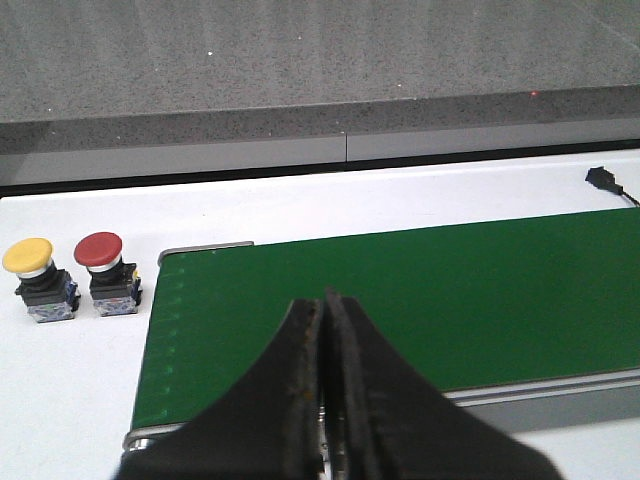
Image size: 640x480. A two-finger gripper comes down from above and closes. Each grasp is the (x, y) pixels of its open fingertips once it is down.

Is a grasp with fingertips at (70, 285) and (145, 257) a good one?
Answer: Yes

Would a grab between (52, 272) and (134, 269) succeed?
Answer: No

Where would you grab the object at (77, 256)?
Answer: [[73, 286], [142, 256]]

